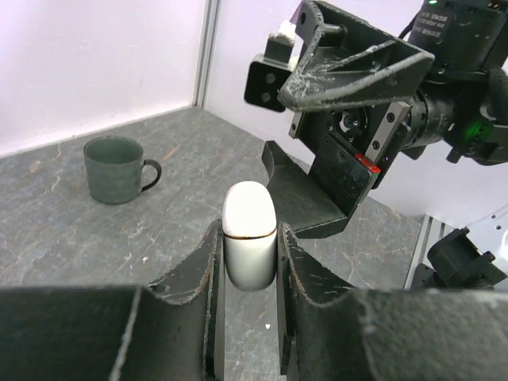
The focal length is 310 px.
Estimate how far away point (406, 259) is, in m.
0.614
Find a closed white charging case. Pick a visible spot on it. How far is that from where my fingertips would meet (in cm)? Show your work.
Where the fingertips would meet: at (255, 230), depth ~ 14.9 cm
Closed white charging case: at (249, 213), depth ~ 12.3 cm
Forward = object depth - fingertip depth = 12.3 - 14.9 = -2.6 cm
Right of the fingertips ~ -0.2 cm
Down from the fingertips ~ -1.0 cm
Total distance = sqrt(forward**2 + right**2 + down**2) = sqrt((-2.6)**2 + (-0.2)**2 + (-1.0)**2) = 2.8 cm
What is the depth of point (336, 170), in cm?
22.0
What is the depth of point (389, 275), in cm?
56.2
